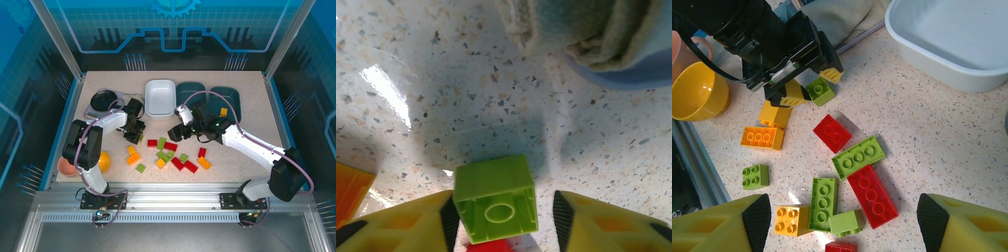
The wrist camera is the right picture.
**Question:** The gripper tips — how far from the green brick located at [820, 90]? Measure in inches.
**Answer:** ~8.9 in.

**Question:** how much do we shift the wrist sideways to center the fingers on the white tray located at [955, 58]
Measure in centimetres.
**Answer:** Right: 14.7 cm.

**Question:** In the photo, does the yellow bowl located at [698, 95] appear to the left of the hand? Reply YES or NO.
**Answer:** YES.

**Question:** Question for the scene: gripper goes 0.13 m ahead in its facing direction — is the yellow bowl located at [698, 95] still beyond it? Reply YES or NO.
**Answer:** YES.

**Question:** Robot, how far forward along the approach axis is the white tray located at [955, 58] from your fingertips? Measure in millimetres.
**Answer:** ~210 mm.

